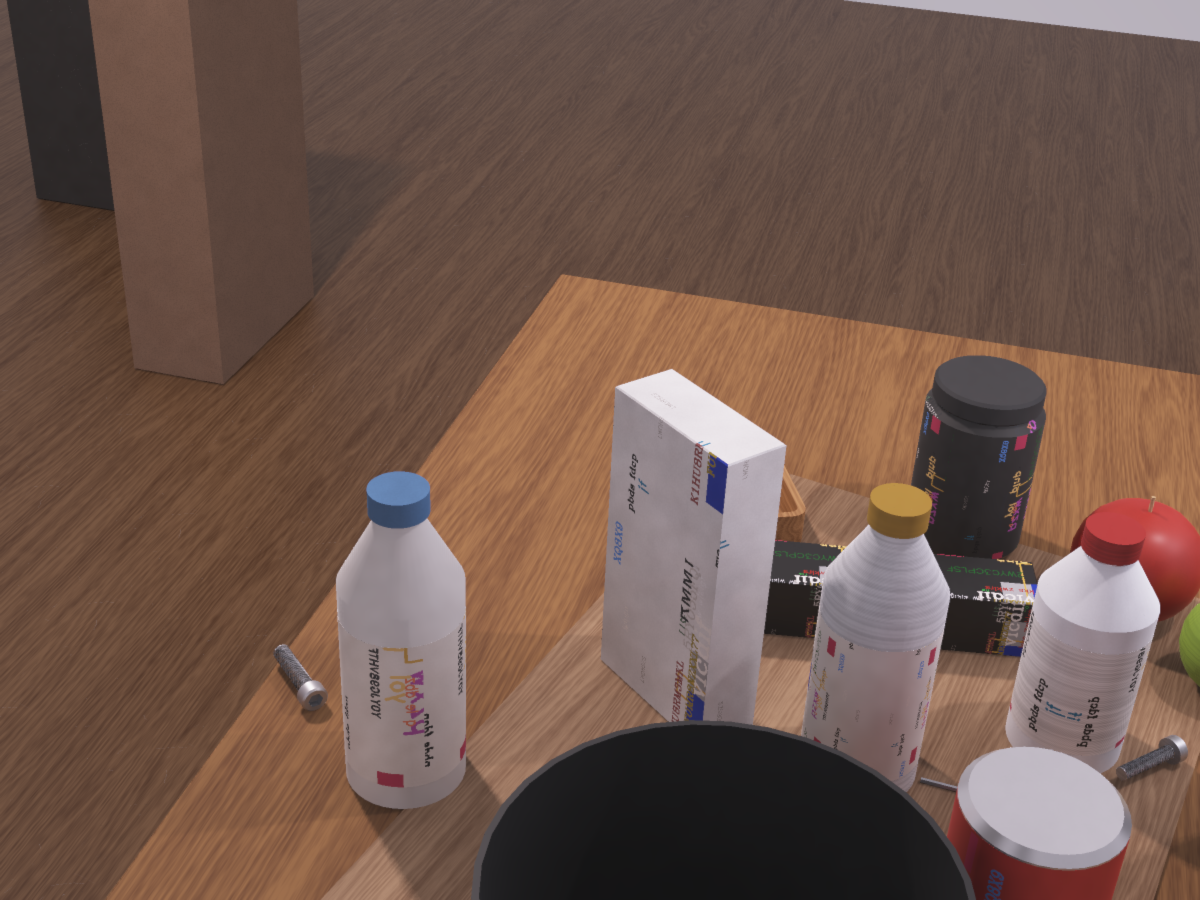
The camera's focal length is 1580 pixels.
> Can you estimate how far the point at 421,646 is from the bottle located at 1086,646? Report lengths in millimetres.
About 341 millimetres, straight-line.
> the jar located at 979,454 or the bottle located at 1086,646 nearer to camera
The bottle is closest.
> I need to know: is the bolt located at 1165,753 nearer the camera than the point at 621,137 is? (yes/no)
Yes
